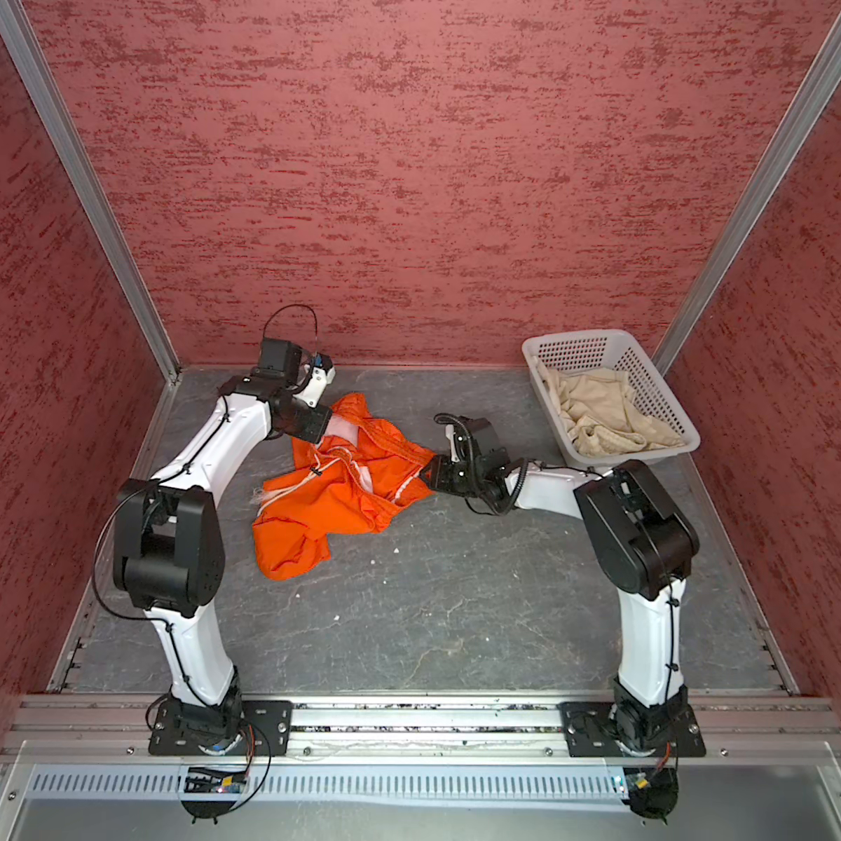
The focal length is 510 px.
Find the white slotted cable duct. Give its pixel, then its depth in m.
(46, 783), 0.711 m
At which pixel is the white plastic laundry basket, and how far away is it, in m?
(605, 402), 1.112 m
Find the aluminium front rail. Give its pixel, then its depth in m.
(322, 725), 0.766 m
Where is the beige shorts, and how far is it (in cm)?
(596, 409), 110.9 cm
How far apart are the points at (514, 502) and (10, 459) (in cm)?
74.8
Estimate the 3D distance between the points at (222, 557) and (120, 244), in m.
0.751
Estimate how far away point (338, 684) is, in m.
0.798
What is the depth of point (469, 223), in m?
0.972
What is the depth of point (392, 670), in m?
0.809
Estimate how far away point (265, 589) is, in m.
0.888
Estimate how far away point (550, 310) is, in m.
1.140
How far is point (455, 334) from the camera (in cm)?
118.7
